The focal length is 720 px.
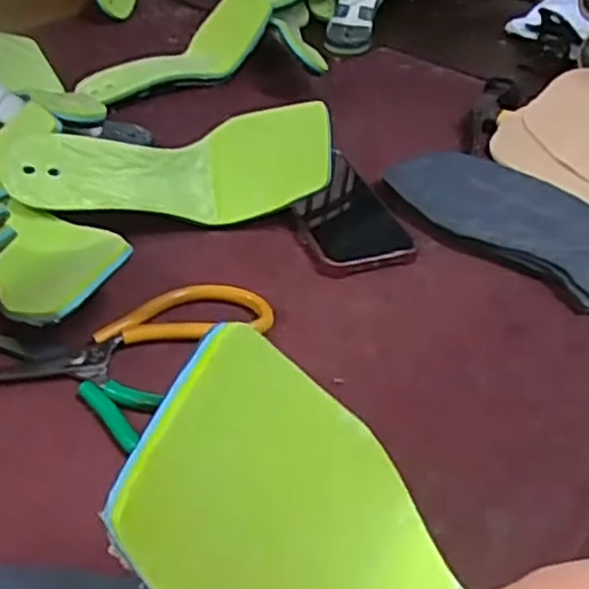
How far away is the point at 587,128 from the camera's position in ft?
2.120

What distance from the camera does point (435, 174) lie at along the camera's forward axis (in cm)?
57.1

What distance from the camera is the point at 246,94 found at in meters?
0.725

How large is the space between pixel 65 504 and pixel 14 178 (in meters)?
0.239

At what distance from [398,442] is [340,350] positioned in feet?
0.238

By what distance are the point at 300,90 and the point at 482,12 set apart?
13.50 inches

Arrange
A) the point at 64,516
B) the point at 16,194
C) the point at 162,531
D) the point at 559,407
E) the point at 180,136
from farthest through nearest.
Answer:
the point at 180,136
the point at 16,194
the point at 559,407
the point at 64,516
the point at 162,531

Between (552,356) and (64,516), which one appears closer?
(64,516)

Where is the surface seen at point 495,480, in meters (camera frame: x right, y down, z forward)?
(0.107, 0.099, 0.385)

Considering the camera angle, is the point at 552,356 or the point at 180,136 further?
the point at 180,136

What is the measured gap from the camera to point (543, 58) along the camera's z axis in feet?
2.700

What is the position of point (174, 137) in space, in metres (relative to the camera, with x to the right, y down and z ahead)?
(-0.116, -0.152, 0.691)

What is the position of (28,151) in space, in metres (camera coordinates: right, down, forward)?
(-0.183, -0.098, 0.487)

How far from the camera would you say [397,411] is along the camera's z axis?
415 mm

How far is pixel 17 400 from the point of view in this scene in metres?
0.393

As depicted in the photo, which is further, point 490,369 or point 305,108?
point 305,108

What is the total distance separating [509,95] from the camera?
0.702 m

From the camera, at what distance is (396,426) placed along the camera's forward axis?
1.334 ft

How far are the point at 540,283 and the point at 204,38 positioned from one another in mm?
439

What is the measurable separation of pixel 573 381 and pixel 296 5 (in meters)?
0.554

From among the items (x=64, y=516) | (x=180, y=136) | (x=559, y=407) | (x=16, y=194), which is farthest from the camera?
(x=180, y=136)

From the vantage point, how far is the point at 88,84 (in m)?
0.686

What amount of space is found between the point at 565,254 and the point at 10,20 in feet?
2.404
